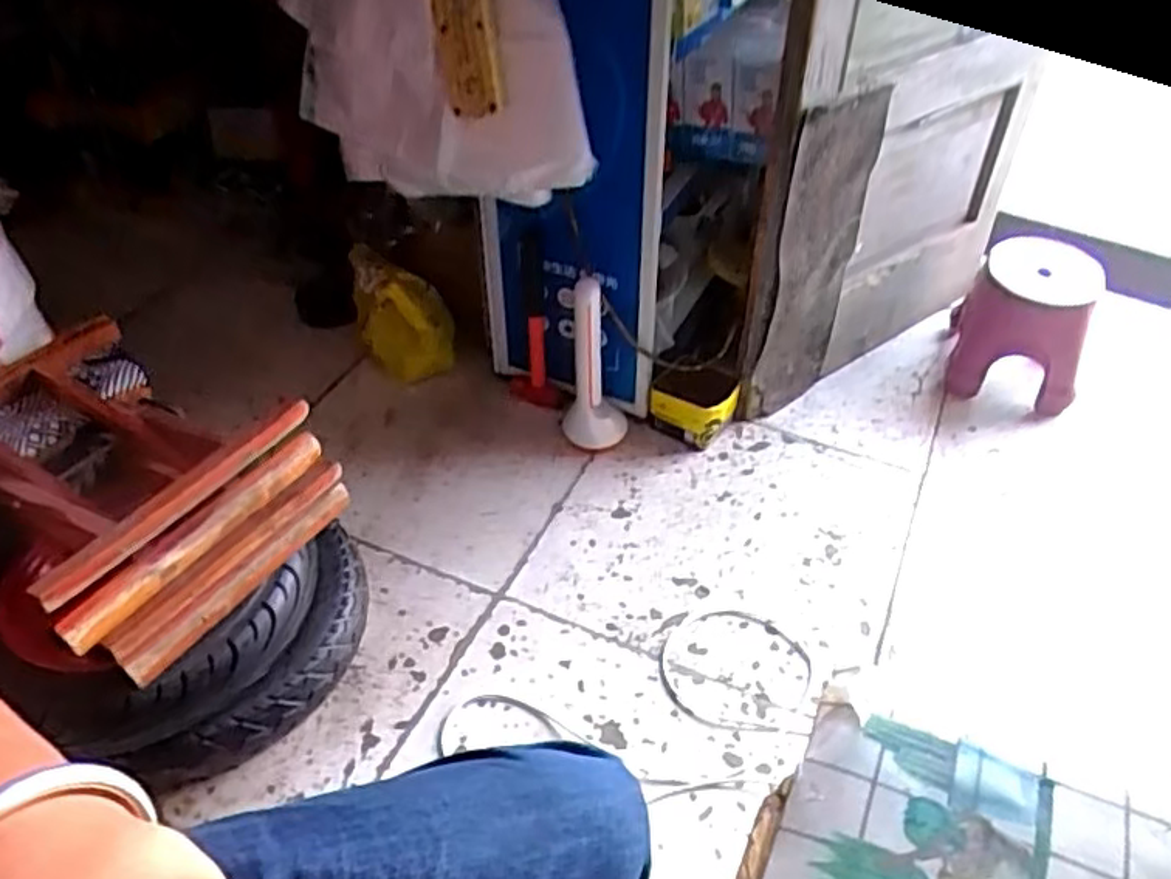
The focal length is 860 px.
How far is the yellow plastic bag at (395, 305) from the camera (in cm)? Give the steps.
Edge pixels: (363, 244), (409, 383)
Physical size ≈ 26.7 cm
Size in the image = √((409 − 363)² + (383 − 244)²) = 146 px
Distance from the camera = focal length × physical size / size in the image = 860 × 26.7 / 146 = 157.3 cm
